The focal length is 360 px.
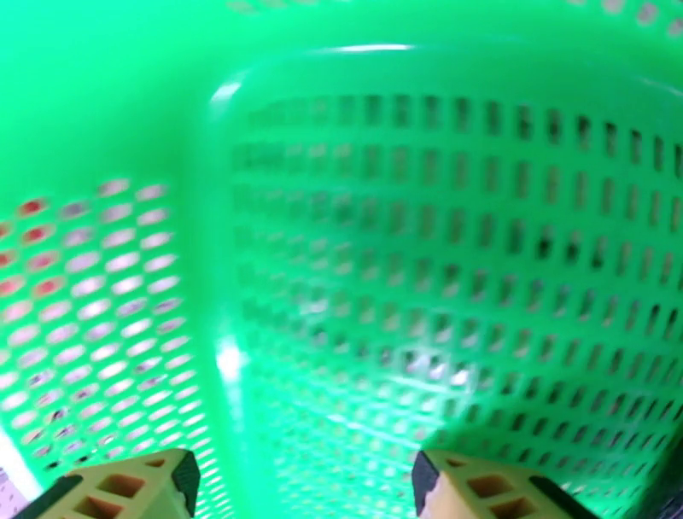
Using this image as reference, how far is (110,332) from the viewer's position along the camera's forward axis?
0.102 meters

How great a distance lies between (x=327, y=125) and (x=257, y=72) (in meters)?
0.028

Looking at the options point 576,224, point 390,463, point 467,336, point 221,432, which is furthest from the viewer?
point 221,432

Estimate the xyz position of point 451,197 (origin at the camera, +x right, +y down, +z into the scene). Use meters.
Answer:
(0.030, -0.015, 0.076)

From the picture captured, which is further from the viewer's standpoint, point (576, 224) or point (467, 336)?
point (467, 336)

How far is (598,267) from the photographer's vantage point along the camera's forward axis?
0.202ft

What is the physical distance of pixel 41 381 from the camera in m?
0.084

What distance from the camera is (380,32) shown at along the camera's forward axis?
70mm

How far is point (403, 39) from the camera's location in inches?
2.70

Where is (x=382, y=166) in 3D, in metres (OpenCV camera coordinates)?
(0.015, -0.023, 0.082)

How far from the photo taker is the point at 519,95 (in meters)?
0.061

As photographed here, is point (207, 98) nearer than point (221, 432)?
Yes

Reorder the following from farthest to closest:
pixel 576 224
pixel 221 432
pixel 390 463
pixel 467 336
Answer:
pixel 221 432 → pixel 390 463 → pixel 467 336 → pixel 576 224

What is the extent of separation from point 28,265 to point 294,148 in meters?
0.086

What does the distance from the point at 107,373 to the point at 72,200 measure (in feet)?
0.194

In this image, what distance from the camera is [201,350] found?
128 mm

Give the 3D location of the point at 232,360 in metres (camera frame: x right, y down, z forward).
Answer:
(-0.034, 0.037, 0.133)

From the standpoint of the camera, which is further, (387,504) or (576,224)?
(387,504)

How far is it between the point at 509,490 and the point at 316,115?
4.11 inches

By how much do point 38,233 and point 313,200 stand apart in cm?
8.2

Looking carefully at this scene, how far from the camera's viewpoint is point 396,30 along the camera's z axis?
6.8cm

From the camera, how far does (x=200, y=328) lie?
0.127 m
